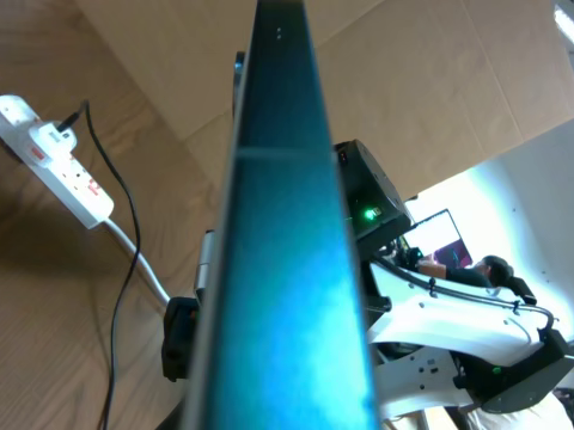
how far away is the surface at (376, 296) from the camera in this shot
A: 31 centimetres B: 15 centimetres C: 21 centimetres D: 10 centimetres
A

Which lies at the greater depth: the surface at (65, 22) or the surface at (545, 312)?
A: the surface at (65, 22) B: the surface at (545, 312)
A

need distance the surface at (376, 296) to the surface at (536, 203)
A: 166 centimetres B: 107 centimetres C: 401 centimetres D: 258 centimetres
C

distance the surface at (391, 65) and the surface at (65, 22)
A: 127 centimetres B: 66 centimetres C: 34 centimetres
B

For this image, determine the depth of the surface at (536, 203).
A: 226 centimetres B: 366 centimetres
B

